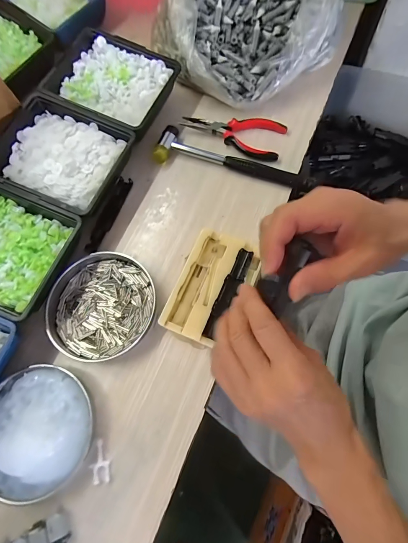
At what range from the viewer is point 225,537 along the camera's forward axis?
0.800 m

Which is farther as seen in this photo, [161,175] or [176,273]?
[161,175]

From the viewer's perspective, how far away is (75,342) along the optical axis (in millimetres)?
366

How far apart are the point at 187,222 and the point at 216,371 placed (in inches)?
9.03

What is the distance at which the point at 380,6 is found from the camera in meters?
0.561

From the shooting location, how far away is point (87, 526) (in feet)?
0.997

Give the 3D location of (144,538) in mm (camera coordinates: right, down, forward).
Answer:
(-59, 267, 297)

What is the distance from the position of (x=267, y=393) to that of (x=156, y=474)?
0.188 m

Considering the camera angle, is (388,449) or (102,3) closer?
(388,449)

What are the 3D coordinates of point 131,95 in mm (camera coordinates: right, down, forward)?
(-111, -268, 452)

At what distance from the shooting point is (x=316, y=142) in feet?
2.081

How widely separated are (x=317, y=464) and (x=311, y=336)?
0.200 metres

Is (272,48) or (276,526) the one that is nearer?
(272,48)

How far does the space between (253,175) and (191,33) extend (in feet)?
0.764

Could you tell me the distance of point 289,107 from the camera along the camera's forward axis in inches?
18.31

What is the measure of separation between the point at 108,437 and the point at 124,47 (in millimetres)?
547

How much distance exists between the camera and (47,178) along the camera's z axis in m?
0.392

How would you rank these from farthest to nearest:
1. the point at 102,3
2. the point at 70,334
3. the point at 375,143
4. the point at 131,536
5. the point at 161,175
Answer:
the point at 375,143 > the point at 102,3 > the point at 161,175 > the point at 70,334 > the point at 131,536

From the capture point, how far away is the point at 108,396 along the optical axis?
0.351 metres

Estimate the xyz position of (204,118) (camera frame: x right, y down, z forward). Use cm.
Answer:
(0.1, -24.1, 46.6)

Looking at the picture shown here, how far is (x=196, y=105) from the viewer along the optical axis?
0.483 m

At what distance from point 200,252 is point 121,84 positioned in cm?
29.5

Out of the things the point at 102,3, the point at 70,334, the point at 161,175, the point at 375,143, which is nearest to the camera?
the point at 70,334
